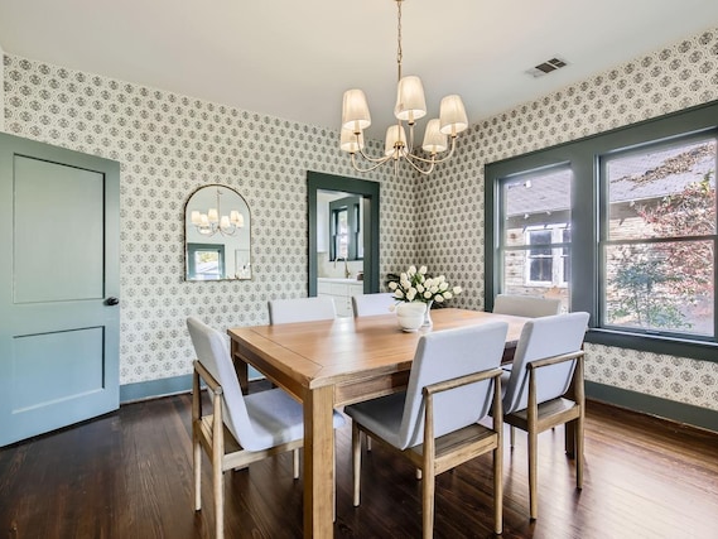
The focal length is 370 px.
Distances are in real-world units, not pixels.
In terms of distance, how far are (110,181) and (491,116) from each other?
3.69 meters

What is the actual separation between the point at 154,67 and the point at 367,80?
171 centimetres

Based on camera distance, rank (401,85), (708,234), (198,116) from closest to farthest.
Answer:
(401,85), (708,234), (198,116)

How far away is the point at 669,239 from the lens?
110 inches

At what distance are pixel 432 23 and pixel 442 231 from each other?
258 cm

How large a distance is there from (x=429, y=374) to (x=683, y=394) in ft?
8.23

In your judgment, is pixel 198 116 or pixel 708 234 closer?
pixel 708 234

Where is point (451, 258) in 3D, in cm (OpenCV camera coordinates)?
(113, -14, 454)

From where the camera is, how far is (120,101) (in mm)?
3198

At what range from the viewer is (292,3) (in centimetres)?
222

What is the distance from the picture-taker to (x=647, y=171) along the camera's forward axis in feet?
9.69

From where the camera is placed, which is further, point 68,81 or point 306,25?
point 68,81

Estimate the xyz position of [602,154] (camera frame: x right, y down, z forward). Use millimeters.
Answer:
(2074, -977, 3138)

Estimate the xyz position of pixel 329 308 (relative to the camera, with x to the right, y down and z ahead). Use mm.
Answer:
(-217, 293, 2781)

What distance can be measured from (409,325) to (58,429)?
270cm

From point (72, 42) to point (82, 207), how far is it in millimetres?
1155

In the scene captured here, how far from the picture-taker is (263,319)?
3.94 m

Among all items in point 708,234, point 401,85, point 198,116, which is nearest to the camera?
point 401,85

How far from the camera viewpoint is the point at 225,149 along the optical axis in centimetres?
369

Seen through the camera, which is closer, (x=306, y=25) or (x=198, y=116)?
(x=306, y=25)

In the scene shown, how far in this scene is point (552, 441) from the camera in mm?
2512

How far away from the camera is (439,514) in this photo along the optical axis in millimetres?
1773

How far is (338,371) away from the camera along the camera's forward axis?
1389mm
